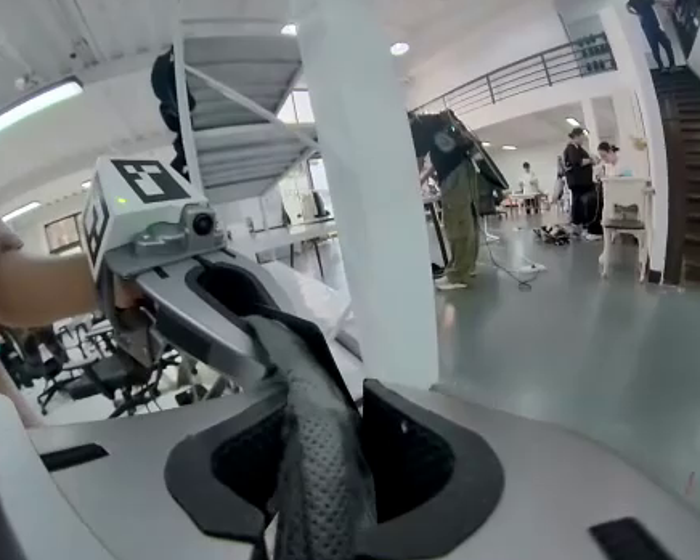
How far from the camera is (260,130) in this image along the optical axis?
755mm

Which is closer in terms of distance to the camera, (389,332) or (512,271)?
(389,332)

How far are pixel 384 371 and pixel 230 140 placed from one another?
105.8 cm

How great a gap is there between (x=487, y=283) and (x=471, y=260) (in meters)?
0.24

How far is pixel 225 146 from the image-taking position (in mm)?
816

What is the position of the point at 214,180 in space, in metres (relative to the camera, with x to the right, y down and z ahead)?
(-0.844, -0.617, 1.307)

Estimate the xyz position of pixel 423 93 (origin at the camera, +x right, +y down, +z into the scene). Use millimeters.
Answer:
(2329, -5704, 6166)

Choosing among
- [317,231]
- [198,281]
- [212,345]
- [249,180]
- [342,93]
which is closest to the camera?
[212,345]

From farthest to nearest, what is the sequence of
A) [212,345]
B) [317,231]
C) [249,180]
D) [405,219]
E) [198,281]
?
1. [249,180]
2. [317,231]
3. [405,219]
4. [198,281]
5. [212,345]

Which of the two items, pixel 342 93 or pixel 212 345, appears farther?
pixel 342 93

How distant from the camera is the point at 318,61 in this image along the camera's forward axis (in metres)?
0.61

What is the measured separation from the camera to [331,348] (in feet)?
5.39

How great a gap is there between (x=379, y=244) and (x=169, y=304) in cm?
65.7

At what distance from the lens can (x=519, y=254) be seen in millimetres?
2470

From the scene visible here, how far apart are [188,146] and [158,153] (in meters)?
3.92

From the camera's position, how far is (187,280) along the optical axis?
0.469 ft

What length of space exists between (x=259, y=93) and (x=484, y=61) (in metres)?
6.66

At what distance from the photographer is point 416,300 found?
854 millimetres

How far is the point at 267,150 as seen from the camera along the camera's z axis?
1.02m

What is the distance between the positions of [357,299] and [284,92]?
1.26 meters

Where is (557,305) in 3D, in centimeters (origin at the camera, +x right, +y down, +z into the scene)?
(137.1, 18.5, 133.6)

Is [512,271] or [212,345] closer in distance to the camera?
[212,345]

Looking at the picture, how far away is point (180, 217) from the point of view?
166 millimetres
